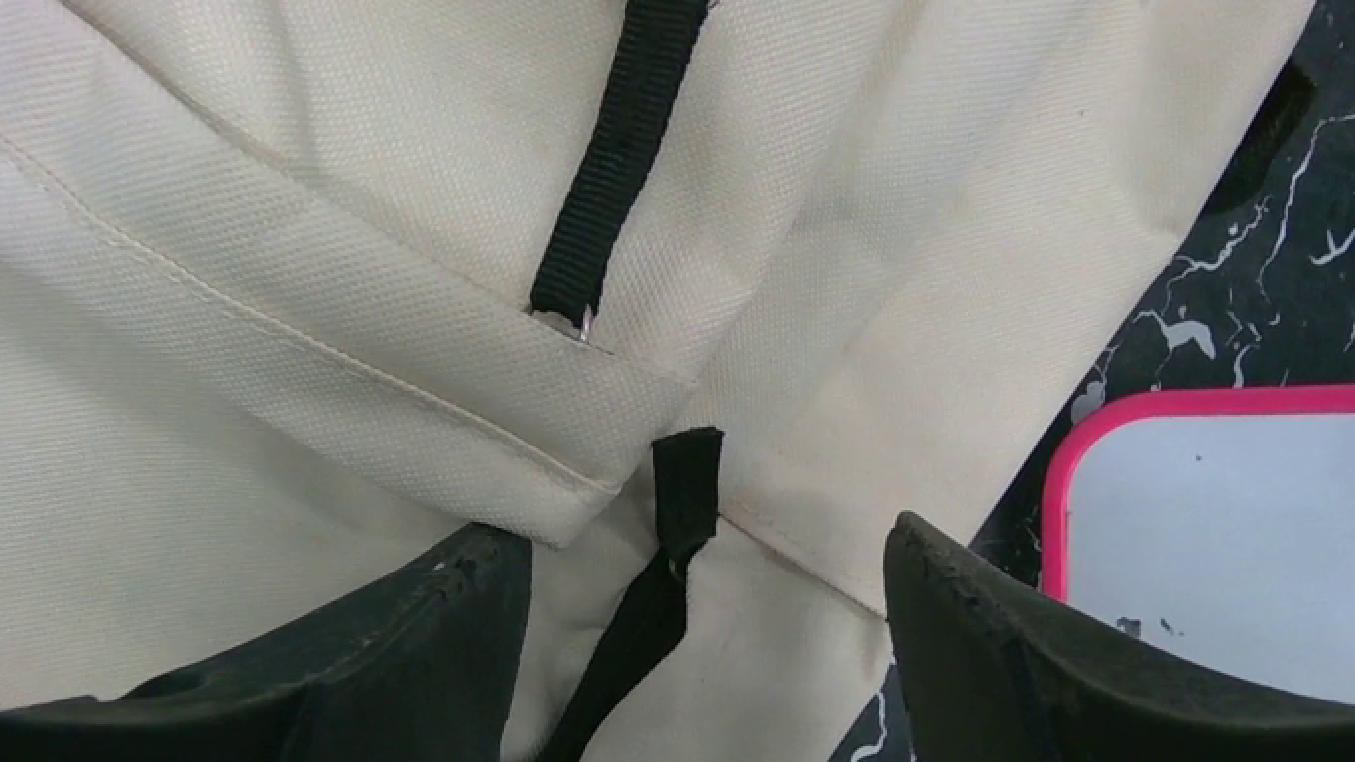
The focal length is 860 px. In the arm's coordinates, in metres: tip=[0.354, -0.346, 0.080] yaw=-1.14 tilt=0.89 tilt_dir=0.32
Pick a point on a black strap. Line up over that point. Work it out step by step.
Black strap: pixel (621, 165)
Spot straight below the gripper: (697, 526)
Error right in the picture: about -0.016 m
Error up in the picture: about 0.055 m
Picture right, in the arm's axes = (cos(yaw), sin(yaw)) = (cos(-1.14), sin(-1.14)) = (0.418, -0.909)
Picture up, in the arm's axes = (-sin(yaw), cos(yaw)) = (0.909, 0.418)
Move = error right * picture right + error up * picture up = -0.016 * (0.418, -0.909) + 0.055 * (0.909, 0.418) = (0.043, 0.038) m
Target = tip + move = (0.354, -0.346) + (0.043, 0.038) = (0.397, -0.308) m
Length of the move = sqrt(0.043^2 + 0.038^2) = 0.057 m
Lined up before moving (within 0.02 m)? 0.057 >= 0.02, so no
